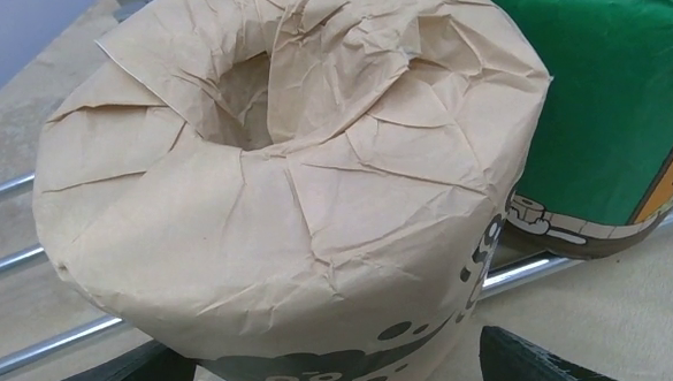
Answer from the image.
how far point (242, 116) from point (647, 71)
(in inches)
3.8 in

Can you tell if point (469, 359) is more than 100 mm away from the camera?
yes

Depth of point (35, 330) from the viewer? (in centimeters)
25.1 cm

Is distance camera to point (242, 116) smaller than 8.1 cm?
no

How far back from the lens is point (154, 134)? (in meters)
0.103 m

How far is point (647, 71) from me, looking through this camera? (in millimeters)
114 mm

